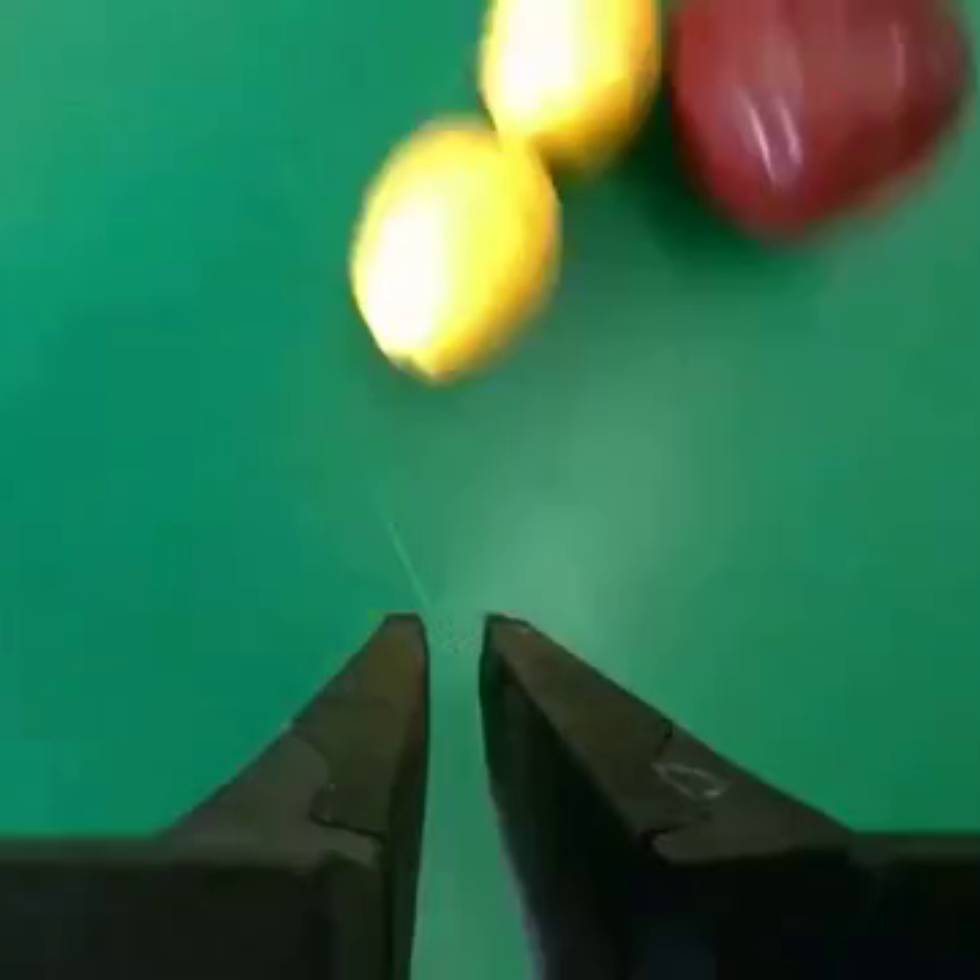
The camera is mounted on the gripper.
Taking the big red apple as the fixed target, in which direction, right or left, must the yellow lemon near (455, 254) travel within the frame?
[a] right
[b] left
[a]
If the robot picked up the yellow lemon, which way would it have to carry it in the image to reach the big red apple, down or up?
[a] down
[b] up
[b]
